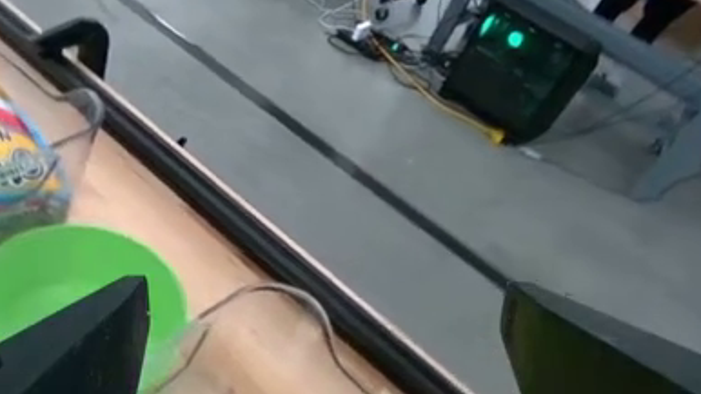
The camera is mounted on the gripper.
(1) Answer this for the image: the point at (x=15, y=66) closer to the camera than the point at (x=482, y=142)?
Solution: Yep
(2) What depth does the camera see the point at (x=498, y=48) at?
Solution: 278 centimetres
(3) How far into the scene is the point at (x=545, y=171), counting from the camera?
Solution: 280 centimetres
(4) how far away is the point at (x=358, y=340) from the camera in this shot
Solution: 42 centimetres
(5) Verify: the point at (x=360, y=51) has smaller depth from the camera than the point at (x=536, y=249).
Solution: Nope
